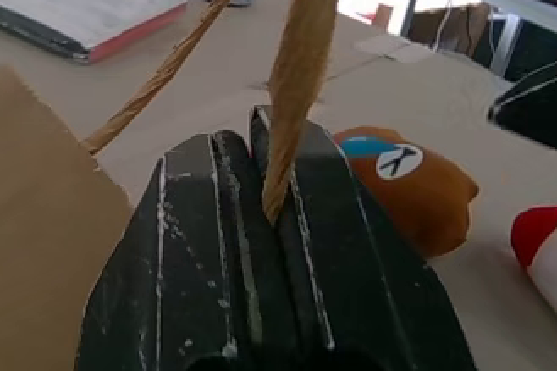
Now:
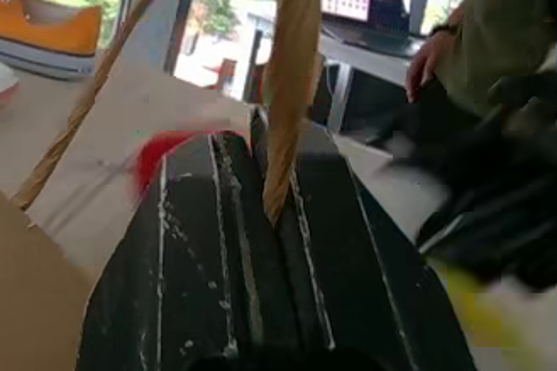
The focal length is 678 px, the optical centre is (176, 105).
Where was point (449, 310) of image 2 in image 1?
on the gripper
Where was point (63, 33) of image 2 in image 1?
out of view
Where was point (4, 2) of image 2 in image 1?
out of view
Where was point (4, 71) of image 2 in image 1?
out of view
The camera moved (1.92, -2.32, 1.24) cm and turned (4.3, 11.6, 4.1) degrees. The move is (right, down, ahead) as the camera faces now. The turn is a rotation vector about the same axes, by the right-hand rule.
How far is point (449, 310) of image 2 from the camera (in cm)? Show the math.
Same point in image 1: it moves with the camera, so can't triangulate
Depth ≈ 6.1 cm
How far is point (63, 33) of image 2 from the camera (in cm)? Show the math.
Same point in image 1: out of view, so can't triangulate
Depth ≈ 71.0 cm
